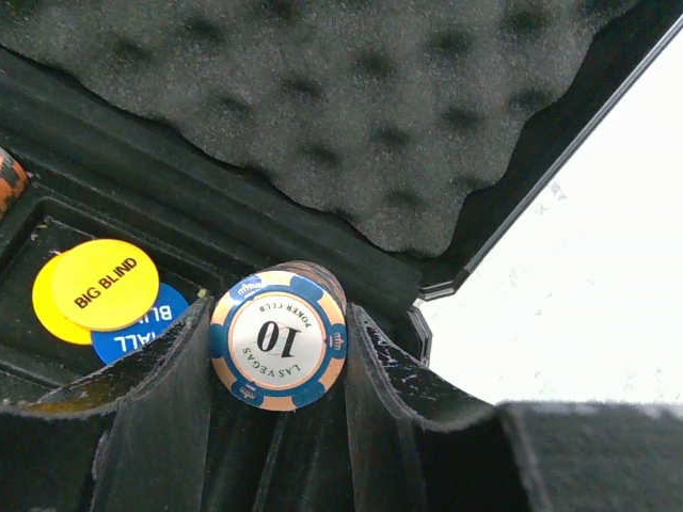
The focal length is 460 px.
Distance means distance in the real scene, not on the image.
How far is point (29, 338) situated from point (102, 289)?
0.120ft

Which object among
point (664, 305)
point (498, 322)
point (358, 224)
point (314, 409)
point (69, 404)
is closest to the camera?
point (69, 404)

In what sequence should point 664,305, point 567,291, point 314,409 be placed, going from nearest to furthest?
point 314,409, point 567,291, point 664,305

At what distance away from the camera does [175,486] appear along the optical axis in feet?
0.254

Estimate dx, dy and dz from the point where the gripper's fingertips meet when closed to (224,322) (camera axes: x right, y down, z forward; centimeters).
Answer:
(-1.4, 0.0, -2.2)

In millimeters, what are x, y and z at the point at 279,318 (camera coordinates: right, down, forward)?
(-18, 17, 127)

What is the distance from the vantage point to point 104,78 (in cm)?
20.3

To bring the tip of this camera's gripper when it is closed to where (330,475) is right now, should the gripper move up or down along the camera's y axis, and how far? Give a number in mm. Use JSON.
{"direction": "down", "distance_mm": 89}

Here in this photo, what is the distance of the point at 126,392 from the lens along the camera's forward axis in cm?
7.3

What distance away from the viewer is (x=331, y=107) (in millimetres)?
218

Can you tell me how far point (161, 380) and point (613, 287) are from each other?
0.489 meters

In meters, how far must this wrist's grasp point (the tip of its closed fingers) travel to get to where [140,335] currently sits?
0.101

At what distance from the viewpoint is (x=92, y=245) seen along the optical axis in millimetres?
214

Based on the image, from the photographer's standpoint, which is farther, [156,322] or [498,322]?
[498,322]

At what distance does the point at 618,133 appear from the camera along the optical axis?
46.0 cm

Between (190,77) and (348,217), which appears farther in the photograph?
(348,217)

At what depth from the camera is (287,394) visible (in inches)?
5.08

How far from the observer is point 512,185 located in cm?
24.1

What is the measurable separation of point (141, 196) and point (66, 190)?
3.5 centimetres

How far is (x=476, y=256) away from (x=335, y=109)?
106 mm

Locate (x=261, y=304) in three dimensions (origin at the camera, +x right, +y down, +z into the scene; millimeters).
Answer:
(-22, 14, 127)

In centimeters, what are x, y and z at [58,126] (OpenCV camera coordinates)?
(-12.5, -5.7, 19.2)

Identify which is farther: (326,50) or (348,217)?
(348,217)

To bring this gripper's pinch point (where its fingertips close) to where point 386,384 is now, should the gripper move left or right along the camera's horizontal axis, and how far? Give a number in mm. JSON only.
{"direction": "right", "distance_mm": 27}

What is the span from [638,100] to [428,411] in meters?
0.481

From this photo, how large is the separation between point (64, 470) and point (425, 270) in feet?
0.744

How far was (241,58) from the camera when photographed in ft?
0.676
